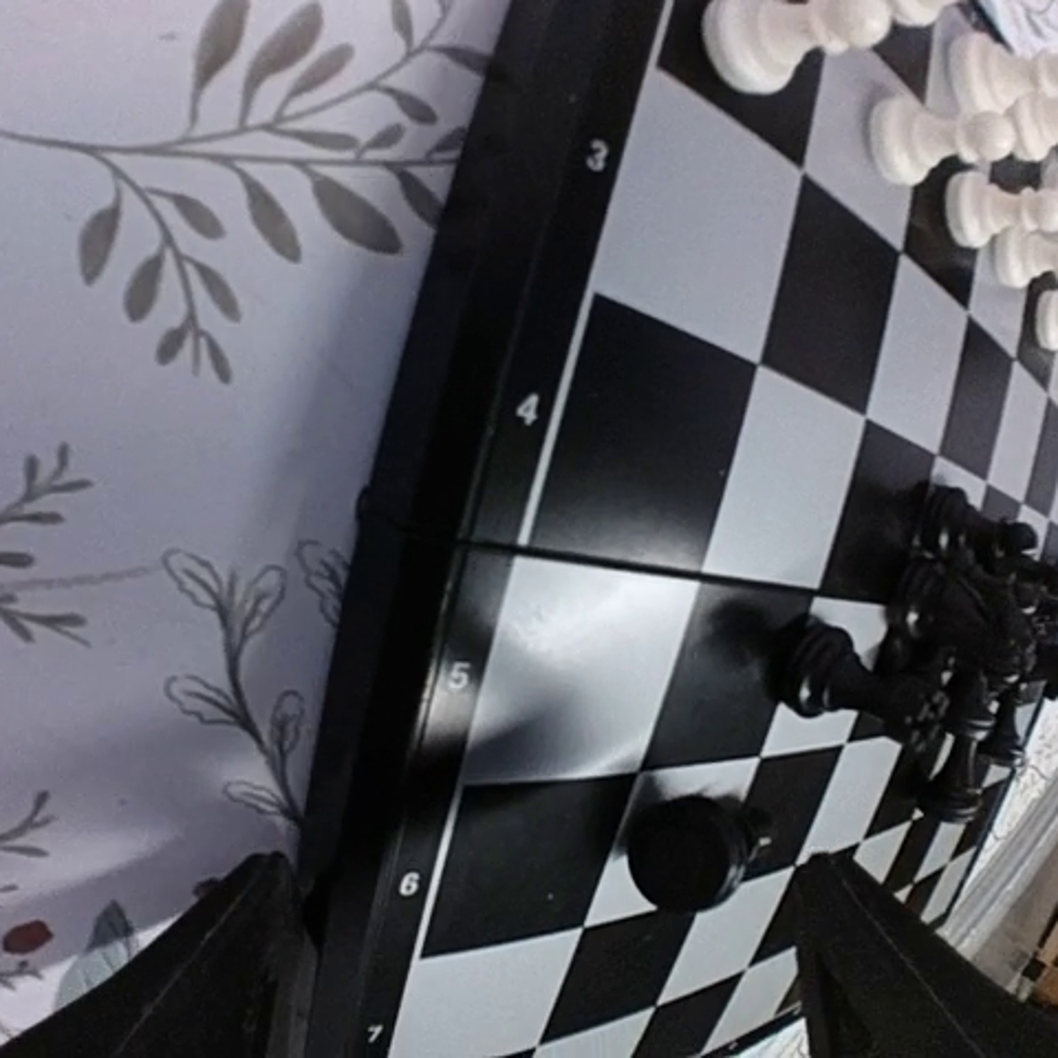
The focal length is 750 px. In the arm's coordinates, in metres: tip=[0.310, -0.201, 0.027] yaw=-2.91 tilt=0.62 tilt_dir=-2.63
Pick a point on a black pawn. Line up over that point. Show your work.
Black pawn: at (693, 847)
Where the gripper would land: (512, 859)
Offset right in the picture ≈ 0.029 m
Offset up in the picture ≈ -0.008 m
Picture right, in the arm's axes = (cos(yaw), sin(yaw)) = (cos(-2.91), sin(-2.91)) = (-0.973, -0.230)
Picture up, in the arm's axes = (-sin(yaw), cos(yaw)) = (0.230, -0.973)
Move = offset right × picture right + offset up × picture up = 0.029 × (-0.973, -0.230) + (-0.008) × (0.230, -0.973) = (-0.030, 0.001) m
Target = tip + move = (0.310, -0.201) + (-0.030, 0.001) = (0.280, -0.200) m
Distance to move = √((-0.030)² + 0.001²) = 0.030 m
Lined up already (within 0.02 m)? 0.030 ≥ 0.02, so no
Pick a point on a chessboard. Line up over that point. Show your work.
Chessboard: at (702, 351)
Where the gripper would land: (512, 859)
Offset right in the picture ≈ 0.031 m
Offset up in the picture ≈ 0.070 m
Picture right, in the arm's axes = (cos(yaw), sin(yaw)) = (cos(-2.91), sin(-2.91)) = (-0.973, -0.230)
Picture up, in the arm's axes = (-sin(yaw), cos(yaw)) = (0.230, -0.973)
Move = offset right × picture right + offset up × picture up = 0.031 × (-0.973, -0.230) + 0.070 × (0.230, -0.973) = (-0.014, -0.075) m
Target = tip + move = (0.310, -0.201) + (-0.014, -0.075) = (0.296, -0.276) m
Distance to move = √((-0.014)² + (-0.075)²) = 0.076 m
Lined up already (within 0.02 m)? 0.076 ≥ 0.02, so no
